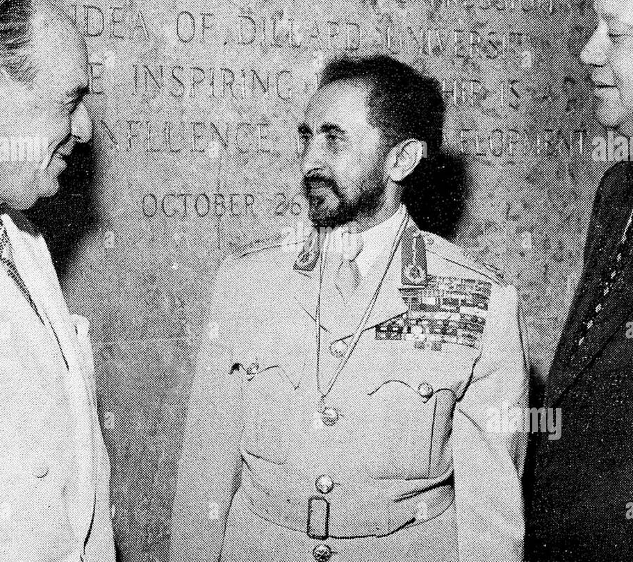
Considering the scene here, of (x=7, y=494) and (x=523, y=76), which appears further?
(x=523, y=76)

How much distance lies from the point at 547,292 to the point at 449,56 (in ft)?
1.78

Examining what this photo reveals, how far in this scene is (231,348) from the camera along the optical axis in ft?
5.81

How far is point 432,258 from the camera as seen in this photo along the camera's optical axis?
5.77ft

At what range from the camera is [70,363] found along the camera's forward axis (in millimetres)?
1602

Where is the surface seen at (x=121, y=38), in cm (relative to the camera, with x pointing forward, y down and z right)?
(175, -46, -37)

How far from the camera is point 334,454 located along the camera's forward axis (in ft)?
5.54

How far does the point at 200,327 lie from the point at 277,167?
0.35m

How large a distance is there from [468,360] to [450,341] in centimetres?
5

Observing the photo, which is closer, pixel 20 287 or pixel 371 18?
pixel 20 287

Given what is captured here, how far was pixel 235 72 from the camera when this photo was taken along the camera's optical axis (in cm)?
181

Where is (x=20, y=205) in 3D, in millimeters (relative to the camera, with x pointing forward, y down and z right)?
(1599, -130, -511)

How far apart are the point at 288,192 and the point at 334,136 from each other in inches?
7.3

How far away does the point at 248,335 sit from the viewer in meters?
1.75

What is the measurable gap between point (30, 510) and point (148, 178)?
0.65m

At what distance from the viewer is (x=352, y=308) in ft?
5.67

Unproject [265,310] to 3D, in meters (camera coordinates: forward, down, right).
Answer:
(1.75, 0.06, -0.10)

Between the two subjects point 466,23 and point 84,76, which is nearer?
point 84,76

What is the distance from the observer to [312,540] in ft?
5.47

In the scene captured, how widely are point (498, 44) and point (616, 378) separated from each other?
2.44 feet

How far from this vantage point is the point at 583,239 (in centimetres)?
202
